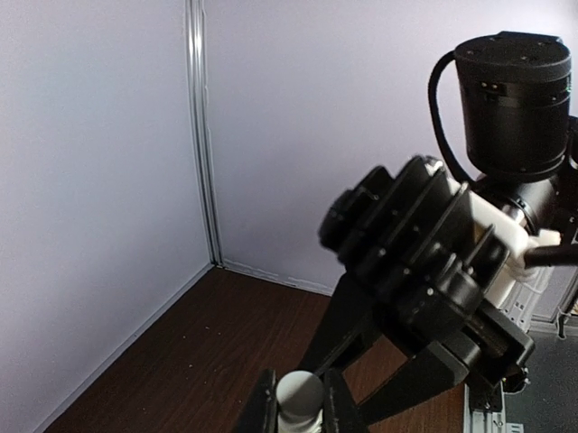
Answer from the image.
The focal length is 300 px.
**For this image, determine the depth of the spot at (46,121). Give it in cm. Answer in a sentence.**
From the viewpoint of this photo, the spot at (46,121) is 37.3 centimeters away.

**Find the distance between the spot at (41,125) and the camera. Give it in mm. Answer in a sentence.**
The range from the camera to the spot at (41,125) is 365 millimeters.

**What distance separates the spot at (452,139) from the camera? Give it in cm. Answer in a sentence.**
From the viewpoint of this photo, the spot at (452,139) is 54.0 centimeters away.

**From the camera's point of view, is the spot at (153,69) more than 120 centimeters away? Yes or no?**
no

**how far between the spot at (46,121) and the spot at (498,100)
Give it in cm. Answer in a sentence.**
distance from the spot at (46,121) to the spot at (498,100) is roughly 59.1 centimeters

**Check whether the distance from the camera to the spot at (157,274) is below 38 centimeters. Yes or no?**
no

